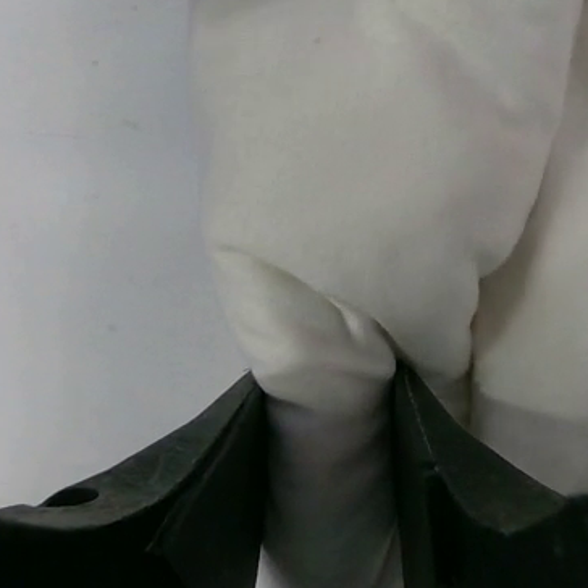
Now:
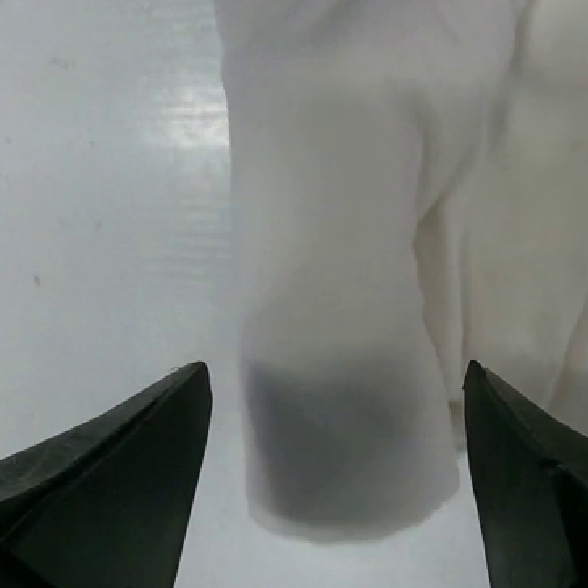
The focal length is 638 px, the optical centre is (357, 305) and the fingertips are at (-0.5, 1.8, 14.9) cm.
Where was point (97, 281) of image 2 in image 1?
[155, 331]
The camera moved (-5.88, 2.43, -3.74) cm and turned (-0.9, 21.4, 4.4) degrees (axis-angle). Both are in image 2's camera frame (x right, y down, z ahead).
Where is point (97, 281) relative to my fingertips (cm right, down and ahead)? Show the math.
Same point in image 1: (155, 331)
Lens distortion: small
Without the rotation = (155, 331) rotated by (0.9, -21.4, -4.4) degrees = (-155, 355)
Shift in x = -155 - 97 = -252 px
Pixels from centre = -155 - 357 = -512 px
Depth = (focal length × move right - pixels from centre × move ahead) / shift = (638 × (-5.88) - (-512) × (-3.74)) / (-252) = (-3751.44 - 1914.88) / (-252) = -5666.32 / (-252) = 22.5 cm
Right of the camera = (x - centre x) × depth / focal length = (97 - 357) × 22.5 / 638 = -9.2 cm
Down from the camera = (y - centre y) × depth / focal length = (281 - 305) × 22.5 / 638 = -0.8 cm
From the fingertips = (right, down, depth) - fingertips = (-9.2, -0.8, 22.5) - (-0.5, 1.8, 14.9) = (-8.7, -2.6, 7.6) cm
Would the fingertips close on that exact spot? no
